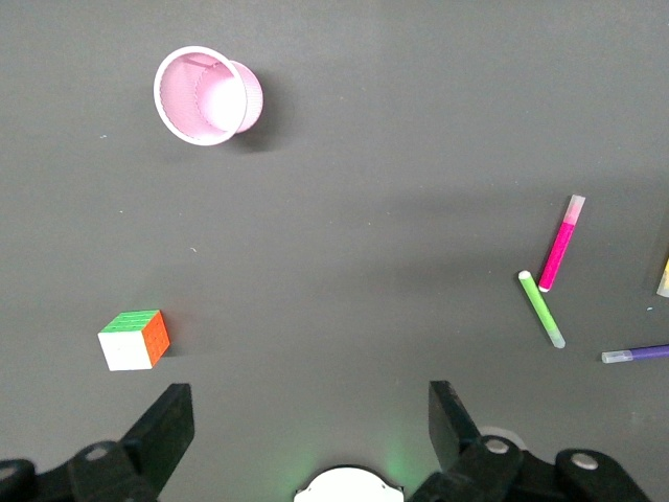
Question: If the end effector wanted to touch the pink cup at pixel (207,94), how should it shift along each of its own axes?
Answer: Left by 0.144 m, up by 0.224 m, forward by 0.333 m

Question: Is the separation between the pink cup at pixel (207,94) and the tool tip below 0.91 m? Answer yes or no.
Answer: Yes

